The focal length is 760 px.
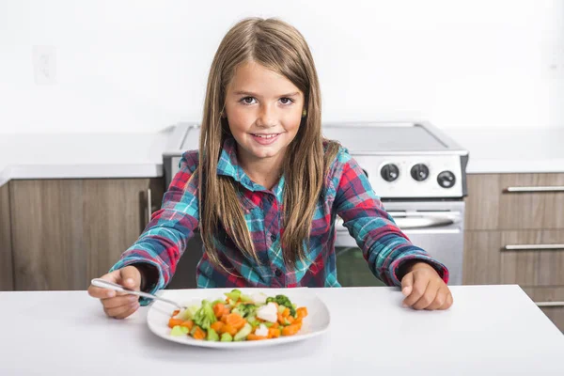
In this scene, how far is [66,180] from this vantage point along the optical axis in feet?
7.26

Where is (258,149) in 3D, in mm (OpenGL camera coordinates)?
(-43, 71, -1432)

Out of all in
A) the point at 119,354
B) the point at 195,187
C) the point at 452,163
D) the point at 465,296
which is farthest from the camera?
the point at 452,163

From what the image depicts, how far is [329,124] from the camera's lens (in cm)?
270

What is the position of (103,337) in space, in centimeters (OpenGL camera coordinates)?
(-25, -21, -105)

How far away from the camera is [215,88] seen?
4.86 feet

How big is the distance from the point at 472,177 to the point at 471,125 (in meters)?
0.55

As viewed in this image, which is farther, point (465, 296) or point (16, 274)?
point (16, 274)

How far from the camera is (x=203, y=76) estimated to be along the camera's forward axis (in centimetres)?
269

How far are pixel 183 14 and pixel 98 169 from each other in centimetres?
73

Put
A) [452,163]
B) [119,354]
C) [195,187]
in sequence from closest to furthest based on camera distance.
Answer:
[119,354] → [195,187] → [452,163]

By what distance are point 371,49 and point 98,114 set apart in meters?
0.99

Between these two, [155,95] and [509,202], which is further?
[155,95]

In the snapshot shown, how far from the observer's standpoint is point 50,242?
227cm

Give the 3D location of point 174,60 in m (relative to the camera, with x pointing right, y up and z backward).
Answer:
(-0.38, 0.45, -2.67)

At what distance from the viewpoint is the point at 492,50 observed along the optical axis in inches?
106

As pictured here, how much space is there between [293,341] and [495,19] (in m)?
1.96

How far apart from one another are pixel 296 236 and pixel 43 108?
4.93ft

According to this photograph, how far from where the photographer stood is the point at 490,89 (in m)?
2.73

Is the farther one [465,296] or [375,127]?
[375,127]

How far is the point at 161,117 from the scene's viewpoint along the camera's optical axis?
107 inches

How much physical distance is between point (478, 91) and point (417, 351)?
189 cm

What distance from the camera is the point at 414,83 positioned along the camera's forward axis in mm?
2719
